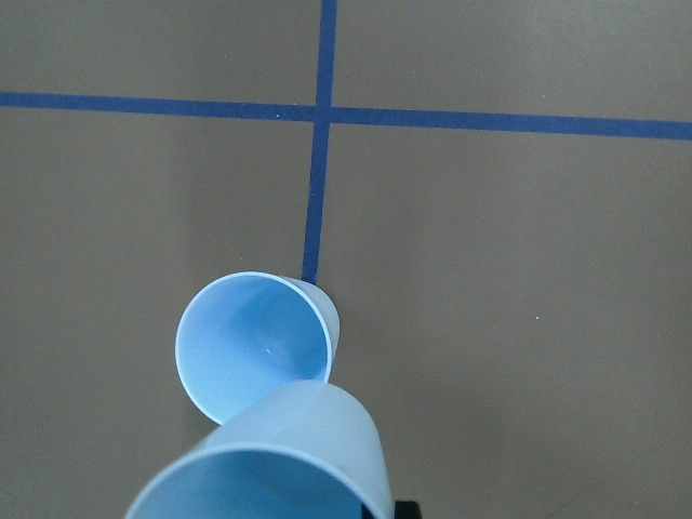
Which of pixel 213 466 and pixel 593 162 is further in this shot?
pixel 593 162

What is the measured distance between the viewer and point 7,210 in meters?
0.35

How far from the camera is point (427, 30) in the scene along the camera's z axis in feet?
0.99

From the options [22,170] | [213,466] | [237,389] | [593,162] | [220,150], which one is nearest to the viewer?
[213,466]

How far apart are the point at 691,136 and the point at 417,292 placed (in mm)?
177

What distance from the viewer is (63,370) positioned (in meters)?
0.34

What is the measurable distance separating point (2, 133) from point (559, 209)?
1.224 ft

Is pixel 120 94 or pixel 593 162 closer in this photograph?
pixel 593 162

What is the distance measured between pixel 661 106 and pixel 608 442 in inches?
7.75

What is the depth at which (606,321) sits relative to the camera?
0.29 metres

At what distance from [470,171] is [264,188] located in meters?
0.13

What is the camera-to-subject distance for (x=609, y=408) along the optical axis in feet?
0.96

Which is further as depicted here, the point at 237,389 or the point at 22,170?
the point at 22,170

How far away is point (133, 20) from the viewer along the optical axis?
329mm

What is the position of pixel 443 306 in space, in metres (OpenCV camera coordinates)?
(0.060, 0.030, 0.304)

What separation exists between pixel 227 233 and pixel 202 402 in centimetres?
11.8

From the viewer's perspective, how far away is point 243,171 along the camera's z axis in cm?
32.1

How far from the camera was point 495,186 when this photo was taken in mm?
298

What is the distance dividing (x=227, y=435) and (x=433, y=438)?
195 millimetres

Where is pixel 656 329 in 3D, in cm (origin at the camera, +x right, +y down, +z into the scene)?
(17.9, 4.1, 28.7)

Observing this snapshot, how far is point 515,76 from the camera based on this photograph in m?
0.29

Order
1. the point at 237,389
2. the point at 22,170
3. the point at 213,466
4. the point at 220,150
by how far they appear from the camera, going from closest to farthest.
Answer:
the point at 213,466 → the point at 237,389 → the point at 220,150 → the point at 22,170

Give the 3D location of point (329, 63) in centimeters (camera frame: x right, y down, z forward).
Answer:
(-1.1, -12.1, 31.0)
